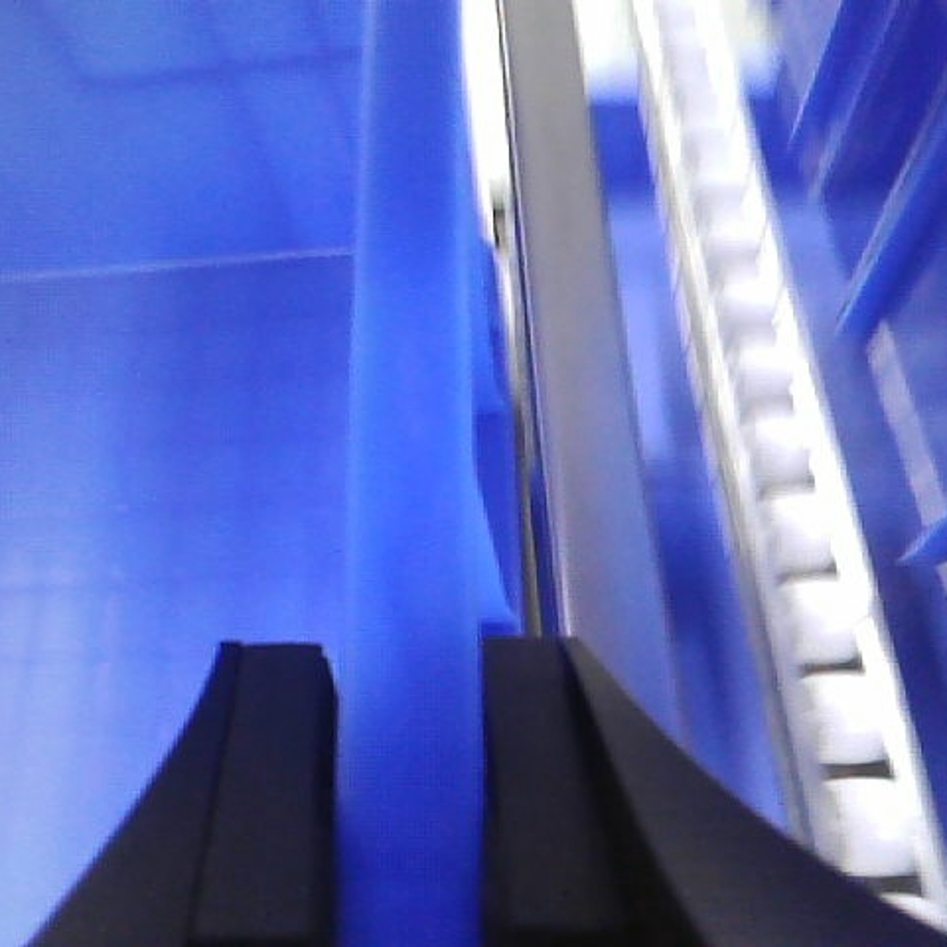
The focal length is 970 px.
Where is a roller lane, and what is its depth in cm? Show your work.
Pixel: (768, 452)
Endpoints: (721, 485), (839, 455)
Span in the image = sqrt((839 - 721)^2 + (485 - 455)^2) = 122 px
Real span ≈ 4.4 cm
Depth = focal length * real span / span in the image = 970 * 4.4 / 122 = 35.0 cm
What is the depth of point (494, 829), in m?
0.08
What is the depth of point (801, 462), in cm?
37.1
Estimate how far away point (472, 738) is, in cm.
9.1
